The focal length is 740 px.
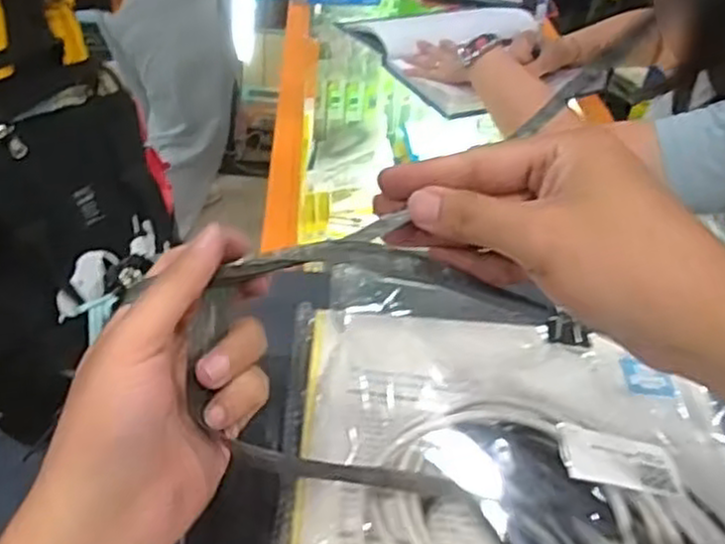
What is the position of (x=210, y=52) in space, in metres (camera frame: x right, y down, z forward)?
(-0.417, -0.603, 1.968)

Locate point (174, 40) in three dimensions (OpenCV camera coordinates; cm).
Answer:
(-50.5, -62.1, 191.2)

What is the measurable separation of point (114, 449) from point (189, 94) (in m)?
1.837

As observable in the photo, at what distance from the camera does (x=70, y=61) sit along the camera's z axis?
2.544 feet

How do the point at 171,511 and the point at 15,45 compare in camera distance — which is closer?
the point at 171,511

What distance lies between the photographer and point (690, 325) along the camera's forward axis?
0.270 metres

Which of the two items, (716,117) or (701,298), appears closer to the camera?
(701,298)

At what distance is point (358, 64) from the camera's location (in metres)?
1.330

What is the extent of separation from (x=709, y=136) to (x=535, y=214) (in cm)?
60.3

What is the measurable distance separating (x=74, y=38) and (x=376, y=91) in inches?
26.13

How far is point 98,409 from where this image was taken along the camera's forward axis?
287 mm

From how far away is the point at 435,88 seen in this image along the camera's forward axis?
1.018 m

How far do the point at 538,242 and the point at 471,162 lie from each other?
0.176 ft

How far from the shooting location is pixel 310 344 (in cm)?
43.4

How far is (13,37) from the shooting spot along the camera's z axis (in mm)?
699

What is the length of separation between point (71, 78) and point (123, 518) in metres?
0.613

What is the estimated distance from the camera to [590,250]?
279mm

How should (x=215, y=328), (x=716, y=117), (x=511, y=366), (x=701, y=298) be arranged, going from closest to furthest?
(x=701, y=298), (x=215, y=328), (x=511, y=366), (x=716, y=117)

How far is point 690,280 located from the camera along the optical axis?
0.873 feet

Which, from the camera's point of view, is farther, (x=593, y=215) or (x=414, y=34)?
(x=414, y=34)

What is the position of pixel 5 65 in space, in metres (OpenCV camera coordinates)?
(-0.355, -0.205, 0.697)

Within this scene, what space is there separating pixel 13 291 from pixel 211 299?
42.4 cm

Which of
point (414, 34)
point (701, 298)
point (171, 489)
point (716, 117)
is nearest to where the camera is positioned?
point (701, 298)
